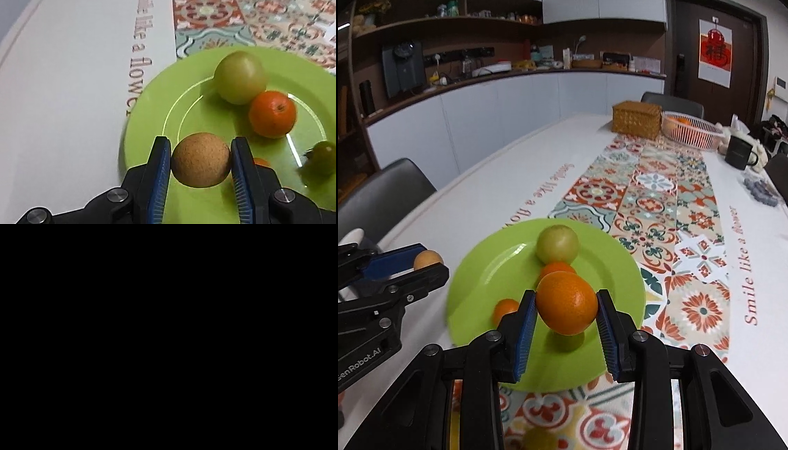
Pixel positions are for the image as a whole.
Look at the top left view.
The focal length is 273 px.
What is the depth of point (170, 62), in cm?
31.7
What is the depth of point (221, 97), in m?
0.246
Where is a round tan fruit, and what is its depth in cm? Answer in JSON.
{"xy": [200, 160], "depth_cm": 10.5}
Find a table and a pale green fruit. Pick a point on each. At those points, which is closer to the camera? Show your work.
Table: pixel (49, 62), depth ≈ 32.7 cm
Pale green fruit: pixel (240, 77), depth ≈ 23.2 cm
Depths: 23.2 < 32.7
Closer: pale green fruit
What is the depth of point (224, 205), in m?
0.190
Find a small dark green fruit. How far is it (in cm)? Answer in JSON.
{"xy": [324, 158], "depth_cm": 19.2}
